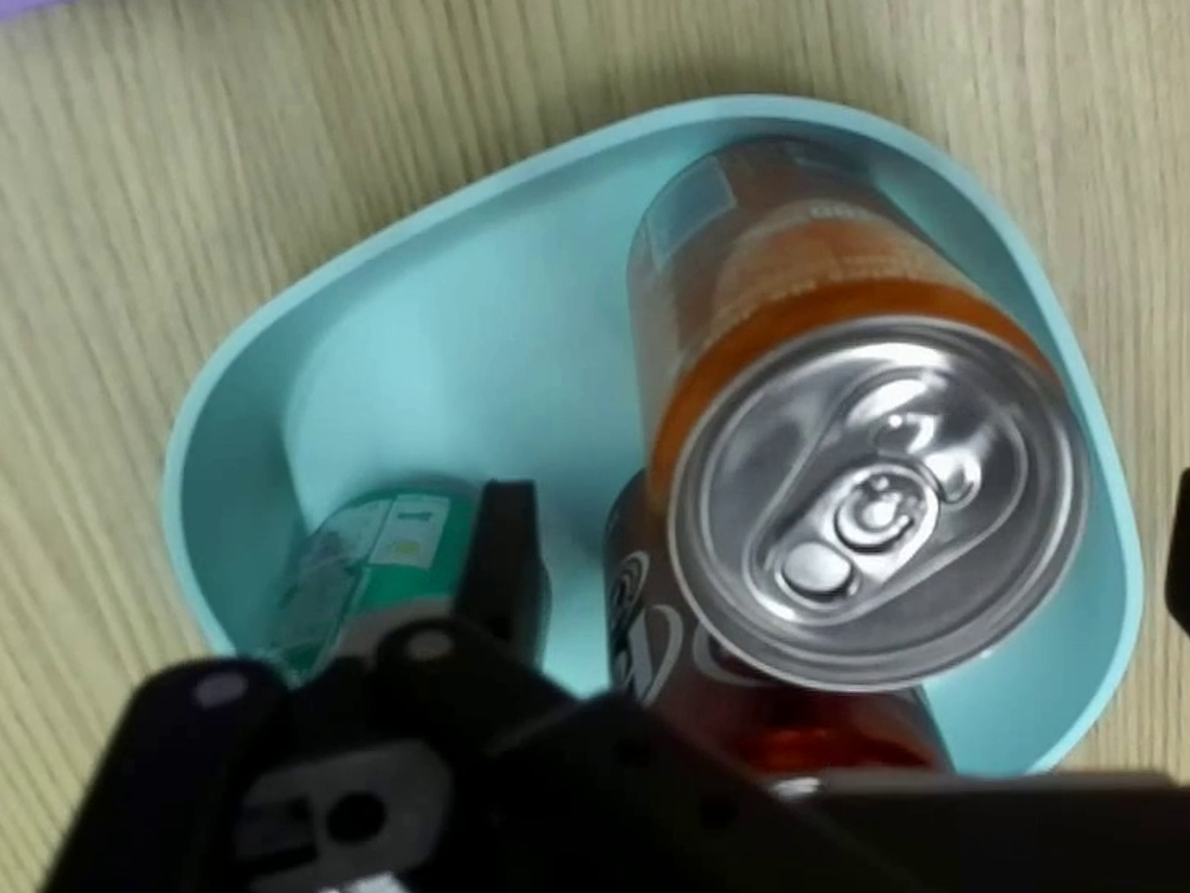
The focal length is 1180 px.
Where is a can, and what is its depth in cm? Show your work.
Location: (863, 431)
Endpoints: (676, 572), (968, 280)
Apparent size = sqrt((968 - 676)^2 + (572 - 280)^2) = 413 px
Physical size ≈ 5.3 cm
Depth = focal length * physical size / apparent size = 1180 * 5.3 / 413 = 15.1 cm
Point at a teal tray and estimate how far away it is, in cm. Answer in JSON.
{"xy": [433, 364], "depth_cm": 25.3}
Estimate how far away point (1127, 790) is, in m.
0.09
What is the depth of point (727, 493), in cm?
15.0
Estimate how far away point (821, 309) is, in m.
0.15
